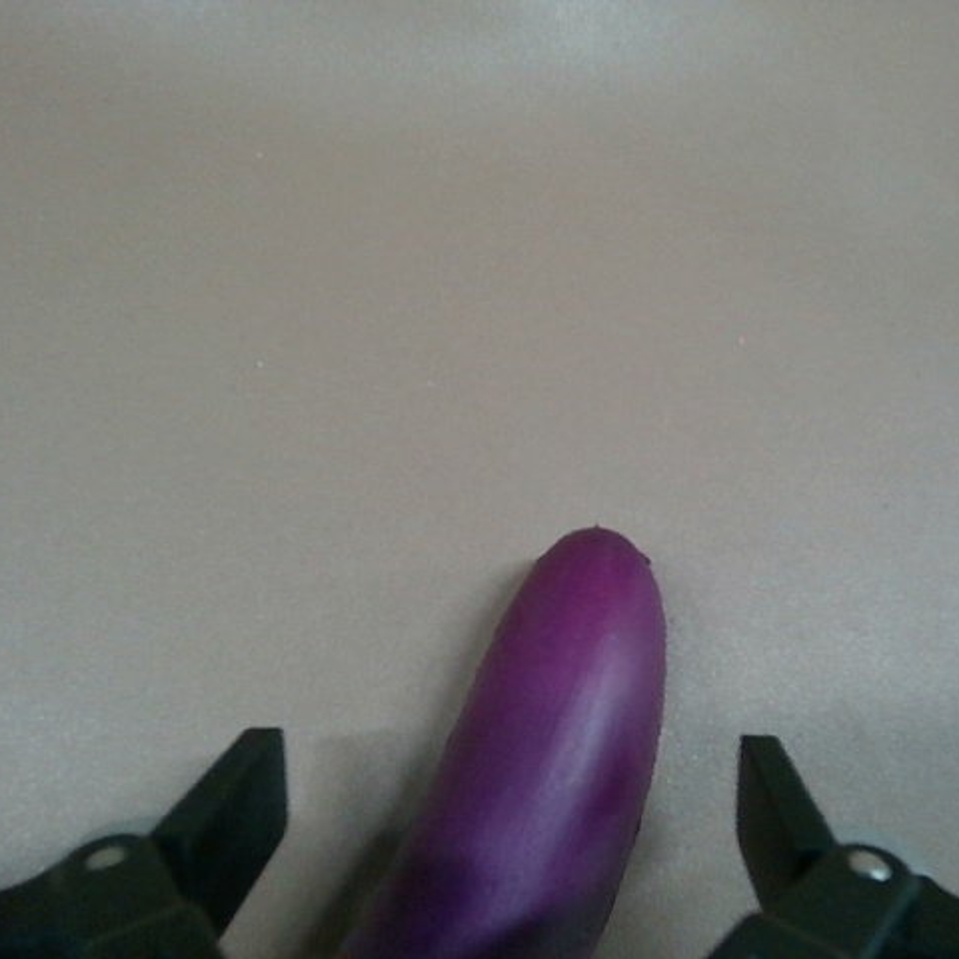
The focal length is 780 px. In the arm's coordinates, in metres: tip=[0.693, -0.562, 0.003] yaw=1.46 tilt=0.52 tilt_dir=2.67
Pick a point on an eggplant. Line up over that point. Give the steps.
Eggplant: pixel (566, 742)
Spot straight below the gripper: (513, 780)
Offset right in the picture ≈ 0.006 m
Offset up in the picture ≈ 0.005 m
Picture right, in the arm's axes = (cos(yaw), sin(yaw)) = (cos(1.46), sin(1.46)) = (0.111, 0.994)
Picture up, in the arm's axes = (-sin(yaw), cos(yaw)) = (-0.994, 0.111)
Move = offset right × picture right + offset up × picture up = 0.006 × (0.111, 0.994) + 0.005 × (-0.994, 0.111) = (-0.004, 0.007) m
Target = tip + move = (0.693, -0.562) + (-0.004, 0.007) = (0.689, -0.555) m
Distance to move = √((-0.004)² + 0.007²) = 0.008 m
Lined up before moving (within 0.02 m)? 0.008 < 0.02, so yes
